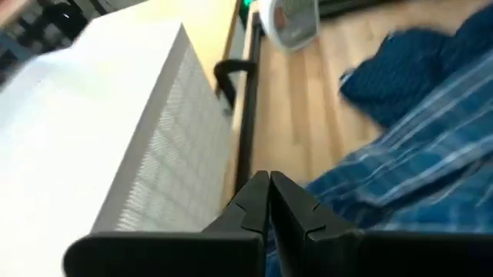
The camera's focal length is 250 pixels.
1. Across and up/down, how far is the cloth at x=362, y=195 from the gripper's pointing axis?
right 113 mm; down 93 mm
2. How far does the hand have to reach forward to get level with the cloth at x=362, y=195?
137 mm
